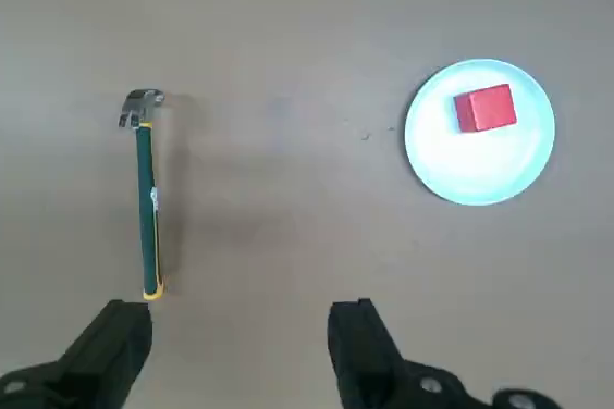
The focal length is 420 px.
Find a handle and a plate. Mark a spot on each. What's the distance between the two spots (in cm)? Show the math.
Handle: pixel (146, 173), depth ≈ 53.4 cm
Plate: pixel (484, 168), depth ≈ 54.6 cm
Gap in the image plane ≈ 43.7 cm
Depth gap = 54.6 - 53.4 = 1.2 cm
Straight-line distance = sqrt(gap in the image plane^2 + depth gap^2) = sqrt(43.7^2 + 1.2^2) = 43.7 cm
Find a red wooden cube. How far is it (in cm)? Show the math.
Location: (484, 110)
Edge pixels: (480, 89), (489, 128)
Span in pixels = sqrt((489 - 480)^2 + (128 - 89)^2) = 40 px
Actual span ≈ 4.7 cm
Depth = focal length * actual span / span in pixels = 420 * 4.7 / 40 = 49.4 cm
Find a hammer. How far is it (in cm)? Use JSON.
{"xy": [140, 104], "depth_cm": 51.4}
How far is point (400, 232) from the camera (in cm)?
56.6
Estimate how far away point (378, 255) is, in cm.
57.0
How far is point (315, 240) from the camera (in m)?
0.574
